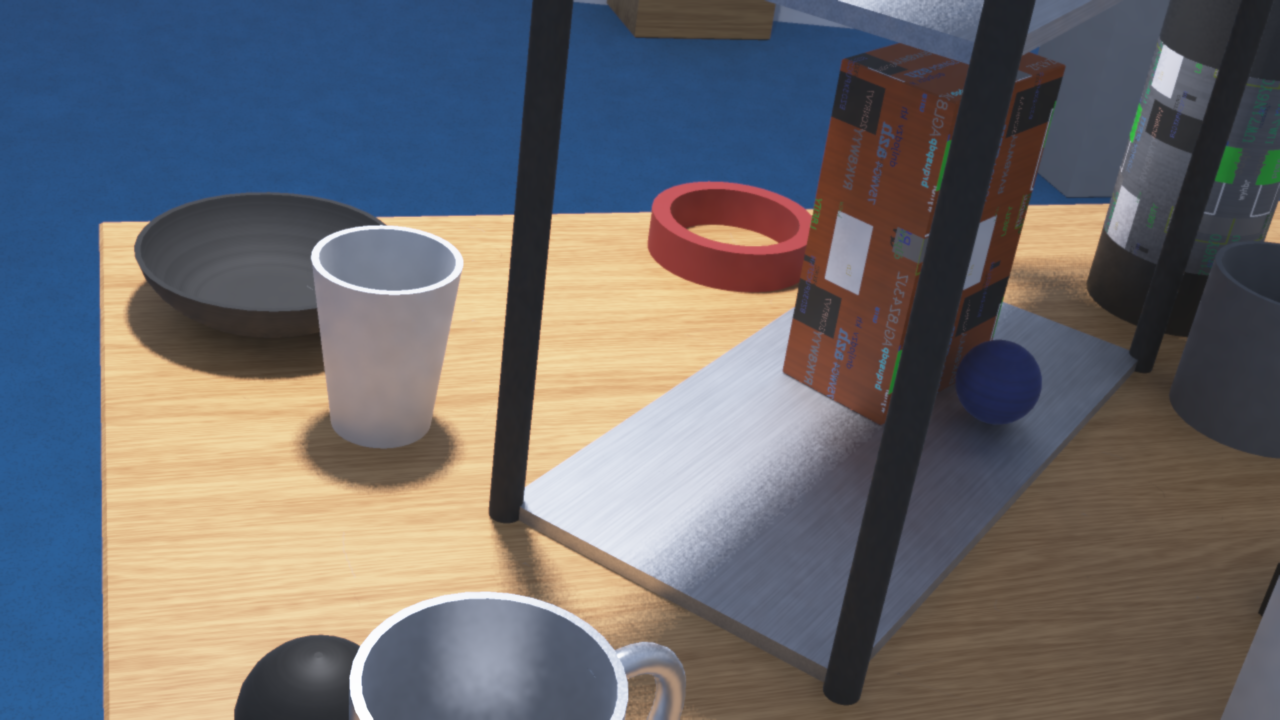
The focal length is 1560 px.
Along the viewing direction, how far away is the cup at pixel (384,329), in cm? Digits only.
65.9
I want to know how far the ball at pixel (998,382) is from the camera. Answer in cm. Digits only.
74.1
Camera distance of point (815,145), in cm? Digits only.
272.7
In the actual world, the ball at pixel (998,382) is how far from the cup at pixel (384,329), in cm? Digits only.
29.2
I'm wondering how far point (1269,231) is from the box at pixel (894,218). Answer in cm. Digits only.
45.3
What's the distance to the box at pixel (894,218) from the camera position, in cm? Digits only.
71.0
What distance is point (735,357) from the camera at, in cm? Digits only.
79.4
